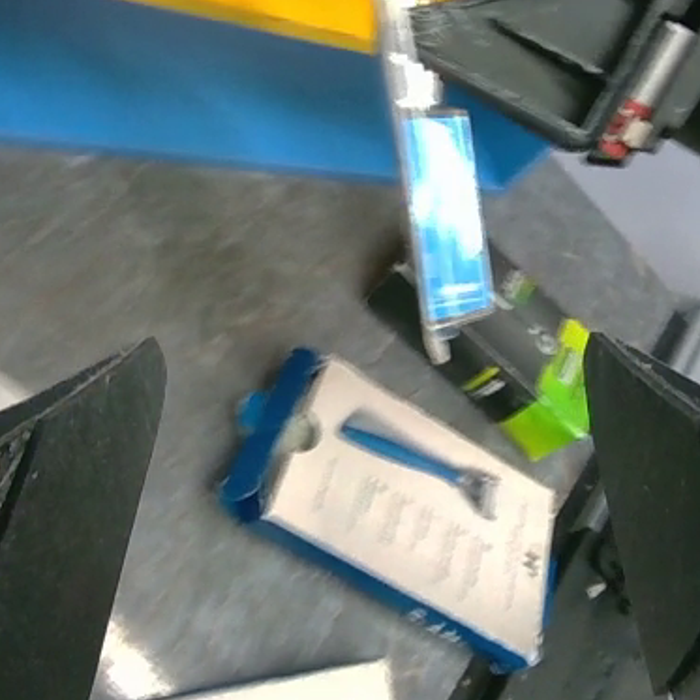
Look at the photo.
**Question:** Could you tell me whether the box at (x=346, y=475) would fit into a gap 5cm wide?
(a) Yes
(b) No
**Answer:** (b)

**Question:** How much length does the box at (x=346, y=475) have?
(a) 22cm
(b) 38cm
(c) 13cm
(d) 7cm
**Answer:** (a)

**Question:** Tell me the distance from the camera to the box at (x=346, y=475).
(a) 181cm
(b) 43cm
(c) 88cm
**Answer:** (b)

